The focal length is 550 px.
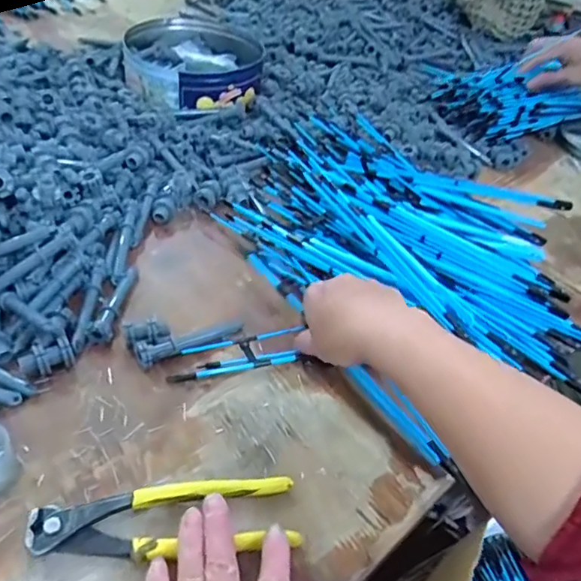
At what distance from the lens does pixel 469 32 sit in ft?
3.869

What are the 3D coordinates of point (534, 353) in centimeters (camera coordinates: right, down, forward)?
(20.8, 5.4, 47.0)

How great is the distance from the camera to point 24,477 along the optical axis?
36.1cm

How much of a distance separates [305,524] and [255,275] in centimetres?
24.4

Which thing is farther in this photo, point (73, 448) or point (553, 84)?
point (553, 84)

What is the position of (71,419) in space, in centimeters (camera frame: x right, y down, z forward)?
(-16.1, 9.4, 39.9)

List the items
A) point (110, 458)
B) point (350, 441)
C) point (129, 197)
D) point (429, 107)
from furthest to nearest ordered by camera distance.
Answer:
point (429, 107) > point (129, 197) > point (350, 441) > point (110, 458)

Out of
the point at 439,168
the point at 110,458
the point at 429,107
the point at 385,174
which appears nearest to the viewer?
the point at 110,458

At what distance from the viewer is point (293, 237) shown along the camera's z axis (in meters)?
0.546

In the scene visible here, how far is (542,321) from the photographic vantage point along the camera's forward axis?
47.5 centimetres

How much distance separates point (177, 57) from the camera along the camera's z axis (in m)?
0.797

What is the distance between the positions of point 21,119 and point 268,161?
0.280 metres

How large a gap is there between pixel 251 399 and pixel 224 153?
1.181 feet

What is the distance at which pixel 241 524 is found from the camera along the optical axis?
1.183 feet

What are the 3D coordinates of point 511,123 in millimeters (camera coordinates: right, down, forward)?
(321, -242, 808)

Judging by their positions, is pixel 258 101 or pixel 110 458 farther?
pixel 258 101

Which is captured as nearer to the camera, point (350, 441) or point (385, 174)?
point (350, 441)

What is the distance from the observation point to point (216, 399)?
428mm

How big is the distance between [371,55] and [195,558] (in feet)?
2.976

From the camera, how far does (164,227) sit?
0.577 m

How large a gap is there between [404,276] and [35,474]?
0.319 metres

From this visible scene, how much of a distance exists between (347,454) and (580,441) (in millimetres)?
175

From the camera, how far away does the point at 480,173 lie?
0.755m
